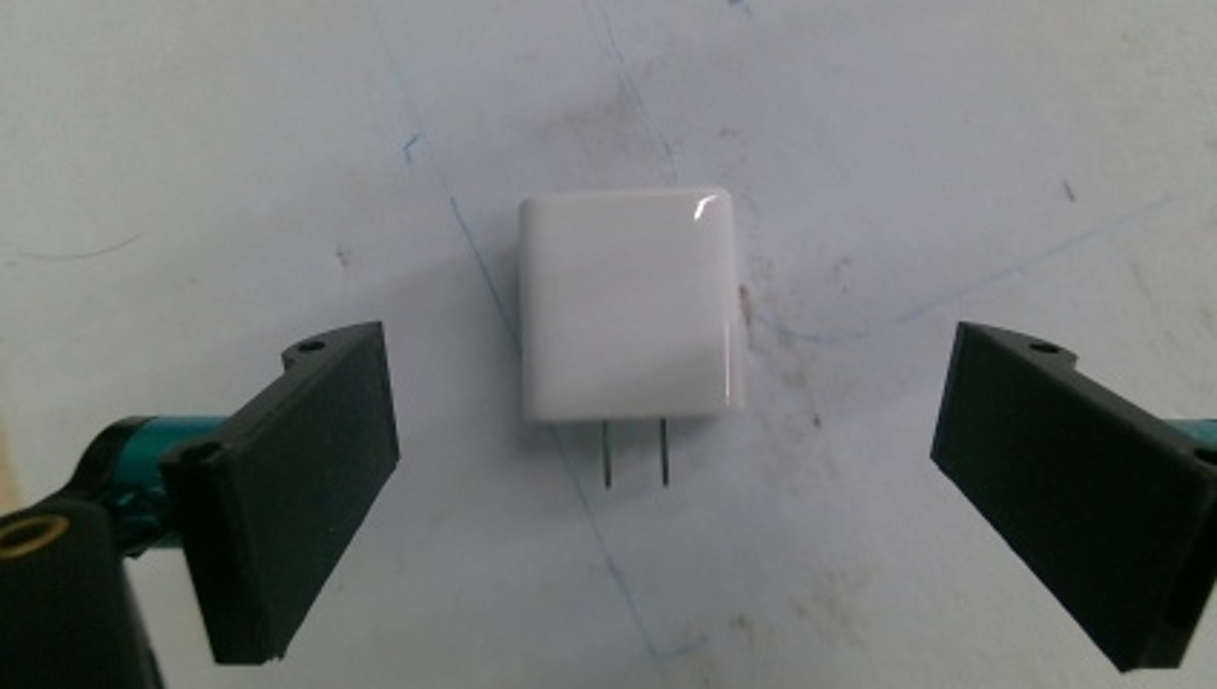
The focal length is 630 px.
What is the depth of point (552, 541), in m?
0.15
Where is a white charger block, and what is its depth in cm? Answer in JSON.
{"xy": [627, 251], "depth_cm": 13.1}
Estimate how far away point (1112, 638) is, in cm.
7.1
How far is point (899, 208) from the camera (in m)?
0.16
